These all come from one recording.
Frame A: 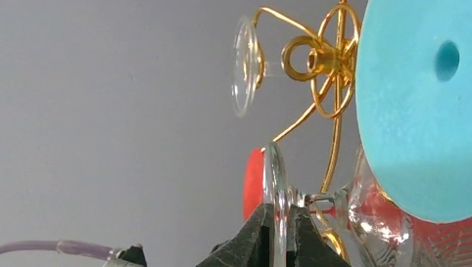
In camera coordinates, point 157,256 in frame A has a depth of 74.6 cm.
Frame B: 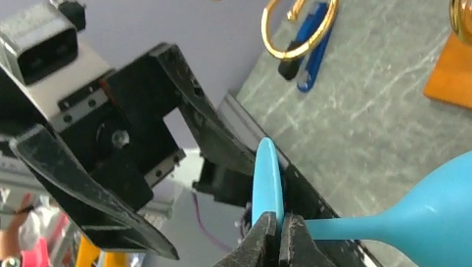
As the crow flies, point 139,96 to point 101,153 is 5.0 cm.
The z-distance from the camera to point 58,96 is 31.0 cm.
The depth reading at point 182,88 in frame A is 71.9 cm.
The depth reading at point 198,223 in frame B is 84.7 cm.
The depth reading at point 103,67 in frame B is 32.7 cm.
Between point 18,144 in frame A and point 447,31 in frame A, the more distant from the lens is point 18,144 in frame A.
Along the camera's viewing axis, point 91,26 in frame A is 69.2 cm out.
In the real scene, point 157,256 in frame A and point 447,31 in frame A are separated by 71.7 cm, point to point.
